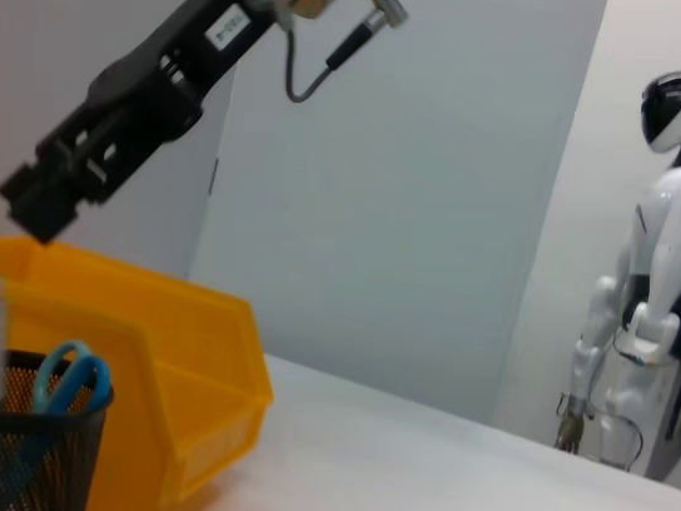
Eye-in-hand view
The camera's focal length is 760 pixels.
Is the surface at (68, 267) less than 110 centimetres away from where the picture was taken?
Yes.

Tell me the distance from the viewpoint to the surface at (513, 13). Give it in centimeters. Answer in a sentence.
It's about 88.3 centimetres away.

Along the viewing direction, how far away is the surface at (488, 510) (centimeters)? Tell me briefly.
59.7 centimetres, roughly.

Distance, the surface at (374, 353) to the surface at (48, 75) (centimeters)? Tell me briefly.
approx 50.9 centimetres

quick q: the surface at (374, 353) under 200 centimetres from the cam?
Yes.

Where along the depth axis is the surface at (48, 75), counting from the camera (centimeters)? Tell me briefly.
58.8 centimetres or so.

Which sits in front relative to the camera, the surface at (392, 226) or the surface at (88, 449)? Answer in a sentence.
The surface at (88, 449) is nearer the lens.

